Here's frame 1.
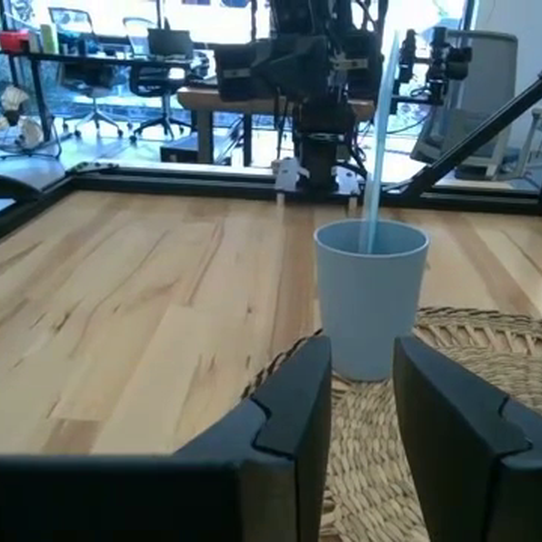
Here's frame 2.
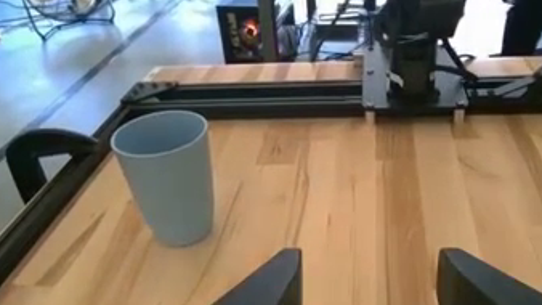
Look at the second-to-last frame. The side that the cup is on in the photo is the right.
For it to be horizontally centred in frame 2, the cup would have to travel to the right.
